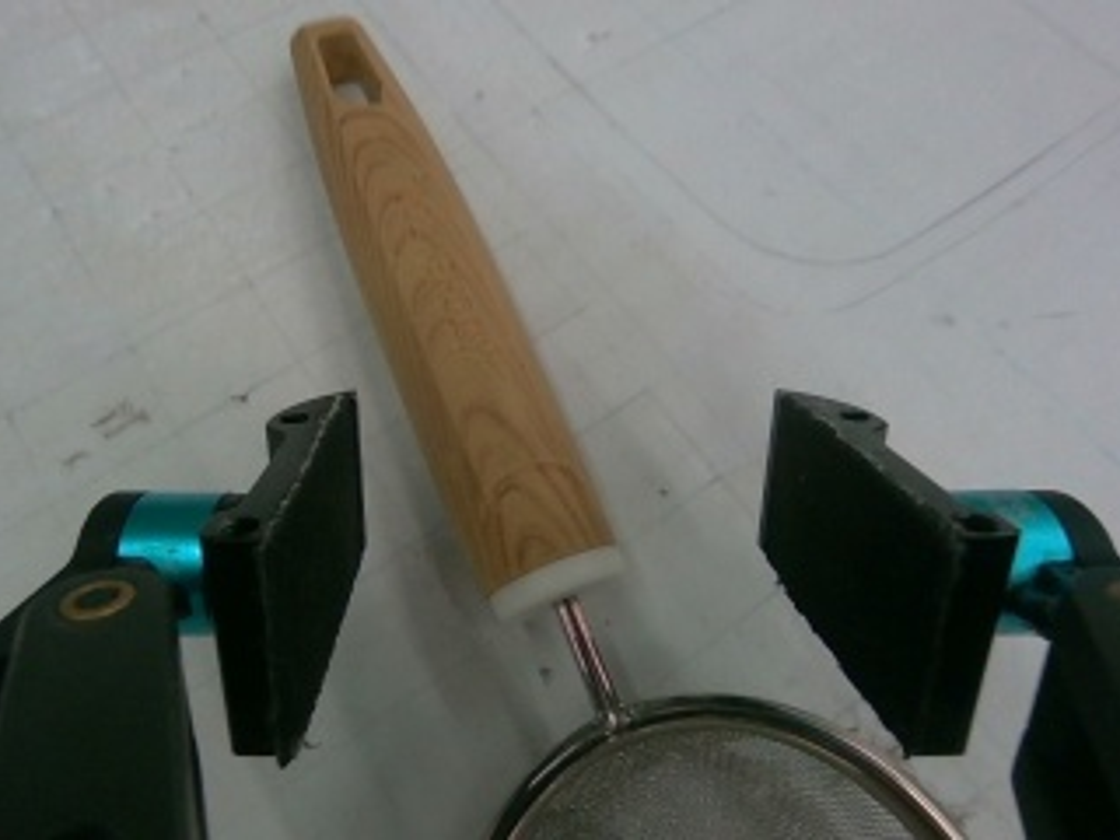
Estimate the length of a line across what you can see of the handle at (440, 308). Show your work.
Actual size ≈ 2.0 cm
Endpoints: (380, 335), (502, 282)
Size in the image = √((502 - 380)² + (335 - 282)²) = 133 px
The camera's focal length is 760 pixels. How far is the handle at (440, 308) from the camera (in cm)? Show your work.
Distance from the camera = focal length × actual size / size in the image = 760 × 2.0 / 133 = 11.4 cm
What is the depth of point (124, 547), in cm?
7.4
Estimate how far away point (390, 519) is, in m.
0.123
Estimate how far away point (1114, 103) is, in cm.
15.9
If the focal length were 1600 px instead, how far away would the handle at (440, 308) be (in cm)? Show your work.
Distance from the camera = focal length × actual size / size in the image = 1600 × 2.0 / 133 = 24.1 cm
